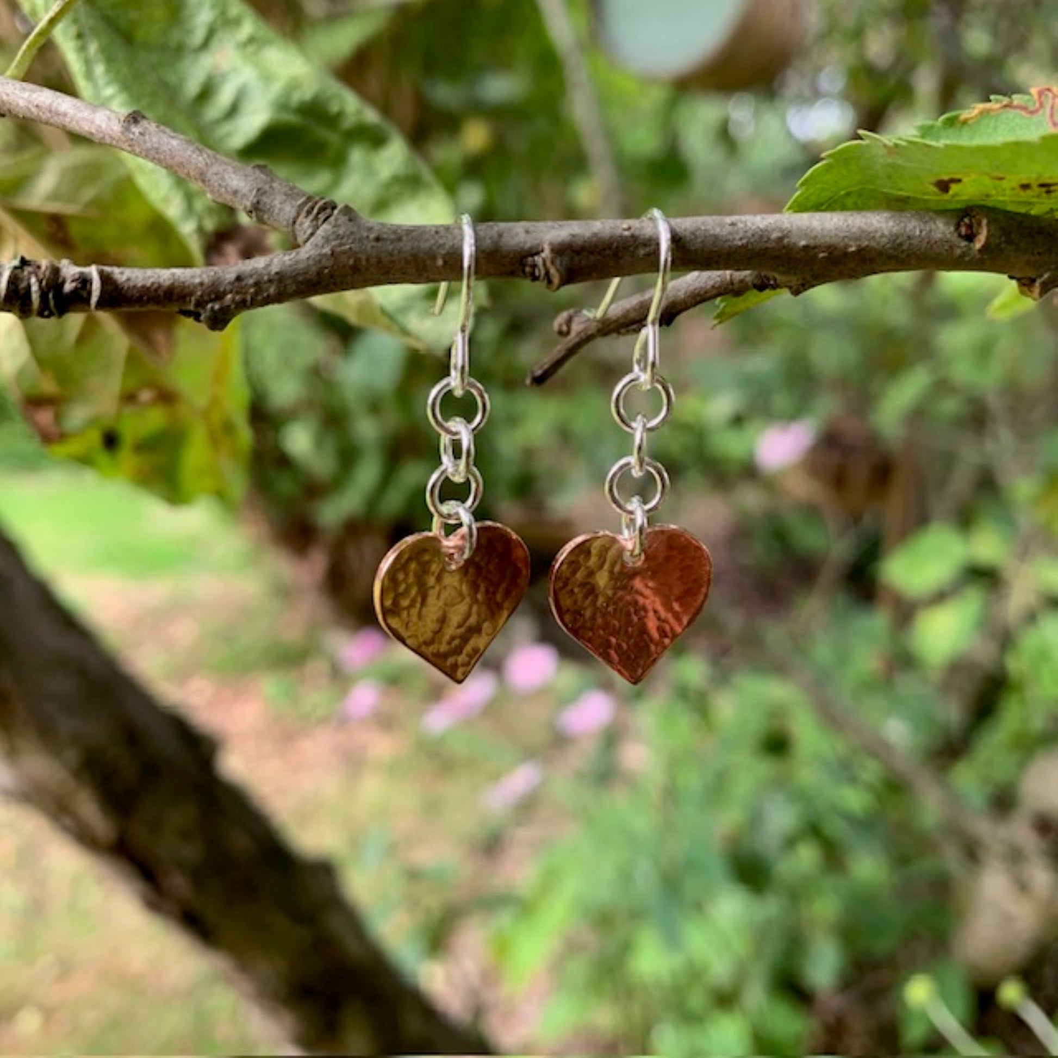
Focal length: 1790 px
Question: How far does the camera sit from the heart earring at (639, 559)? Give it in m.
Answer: About 0.177m

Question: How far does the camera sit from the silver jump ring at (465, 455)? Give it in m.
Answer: About 0.169m

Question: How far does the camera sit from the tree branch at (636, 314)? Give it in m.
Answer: About 0.167m

